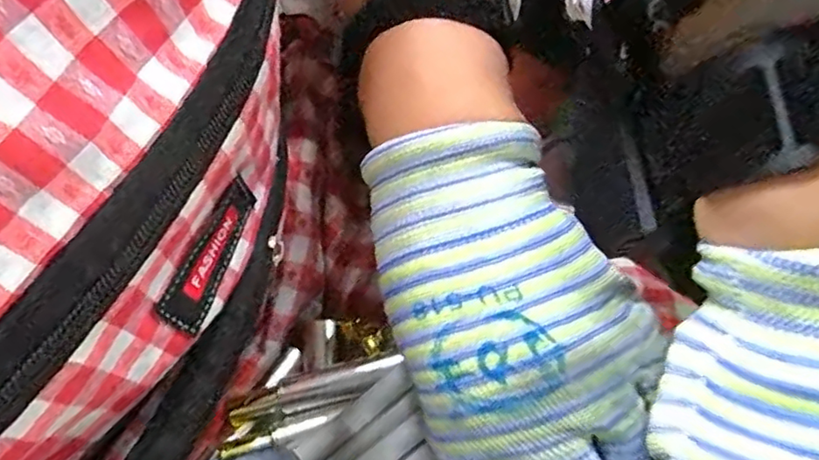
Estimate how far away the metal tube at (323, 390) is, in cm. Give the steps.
Endpoints: (230, 411), (392, 367)
Real size ≈ 6.8 cm
Apparent size = √((392 − 230)² + (411 − 367)²) = 168 px
Focal length ≈ 600 px
Distance = focal length × real size ÷ apparent size = 600 × 6.8 ÷ 168 = 24.3 cm
